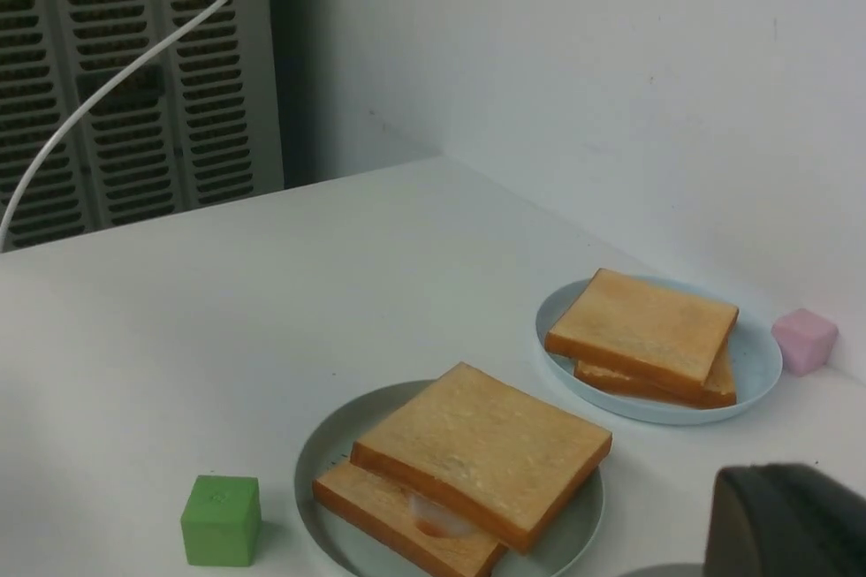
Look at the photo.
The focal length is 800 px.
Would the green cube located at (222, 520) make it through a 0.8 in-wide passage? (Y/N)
N.
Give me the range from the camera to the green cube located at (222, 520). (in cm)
It's about 43.0 cm away.
